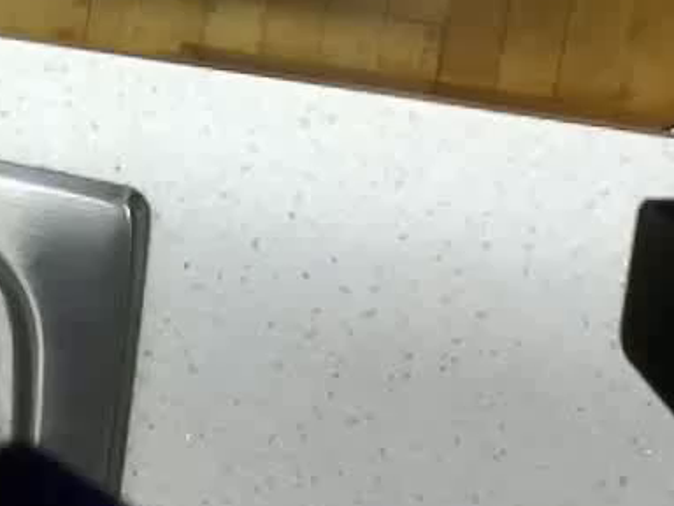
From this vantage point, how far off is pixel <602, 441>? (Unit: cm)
47.1 cm
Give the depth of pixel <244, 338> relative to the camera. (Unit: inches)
17.5 in
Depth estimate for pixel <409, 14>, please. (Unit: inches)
57.2 in
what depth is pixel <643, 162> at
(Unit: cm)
45.3 cm
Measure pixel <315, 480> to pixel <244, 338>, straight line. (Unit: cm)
5.5 cm
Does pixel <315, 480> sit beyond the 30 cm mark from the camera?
yes
